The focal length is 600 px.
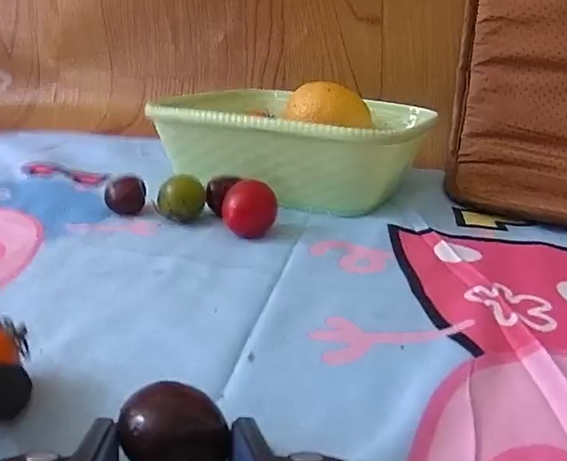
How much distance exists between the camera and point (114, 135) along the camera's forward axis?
52.0 cm

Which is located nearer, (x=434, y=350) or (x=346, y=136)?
(x=434, y=350)

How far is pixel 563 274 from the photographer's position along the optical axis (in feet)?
0.921

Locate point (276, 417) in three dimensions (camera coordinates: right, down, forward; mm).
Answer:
(-1, 56, 176)

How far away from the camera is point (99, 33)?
1.793 feet

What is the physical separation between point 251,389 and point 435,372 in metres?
0.064

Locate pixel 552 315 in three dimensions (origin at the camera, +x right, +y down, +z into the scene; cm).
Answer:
(11.8, 3.3, 24.1)

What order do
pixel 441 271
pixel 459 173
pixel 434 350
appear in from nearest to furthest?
1. pixel 434 350
2. pixel 441 271
3. pixel 459 173

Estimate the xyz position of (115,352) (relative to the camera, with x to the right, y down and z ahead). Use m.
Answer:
(-0.059, 0.043, 0.202)

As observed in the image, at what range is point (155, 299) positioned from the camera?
0.239m

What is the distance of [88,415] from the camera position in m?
0.171

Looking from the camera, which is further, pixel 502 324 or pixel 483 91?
pixel 483 91

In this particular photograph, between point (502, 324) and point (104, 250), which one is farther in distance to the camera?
point (104, 250)

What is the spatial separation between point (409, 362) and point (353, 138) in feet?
0.456

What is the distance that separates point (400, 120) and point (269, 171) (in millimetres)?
157

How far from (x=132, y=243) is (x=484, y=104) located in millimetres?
327

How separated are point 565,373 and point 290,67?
15.45 inches

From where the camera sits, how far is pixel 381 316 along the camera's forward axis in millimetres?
234

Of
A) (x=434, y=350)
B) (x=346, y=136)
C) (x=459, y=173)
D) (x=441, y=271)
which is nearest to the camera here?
(x=434, y=350)

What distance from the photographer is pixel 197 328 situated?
0.724 ft

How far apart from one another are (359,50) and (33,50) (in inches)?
13.04

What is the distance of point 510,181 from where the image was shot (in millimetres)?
404

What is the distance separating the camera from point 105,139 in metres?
0.507
